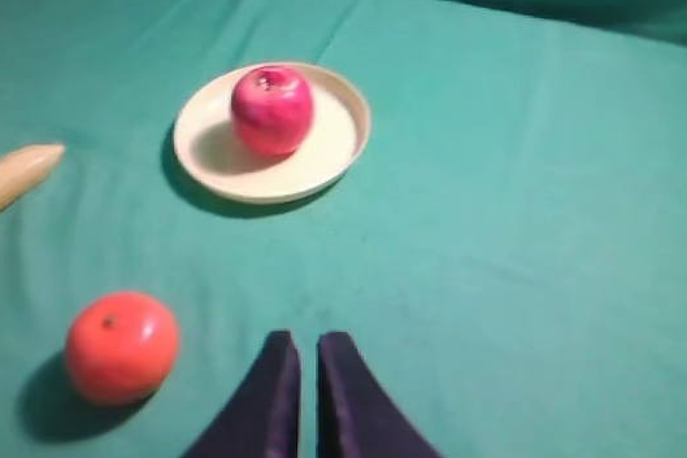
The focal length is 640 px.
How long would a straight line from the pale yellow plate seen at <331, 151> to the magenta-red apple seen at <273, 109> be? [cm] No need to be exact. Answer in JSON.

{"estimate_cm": 9}

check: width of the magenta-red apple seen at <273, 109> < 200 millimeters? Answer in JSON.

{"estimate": true}

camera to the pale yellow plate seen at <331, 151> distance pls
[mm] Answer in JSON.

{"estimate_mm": 614}

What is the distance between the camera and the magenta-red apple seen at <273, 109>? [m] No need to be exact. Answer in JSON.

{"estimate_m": 0.55}

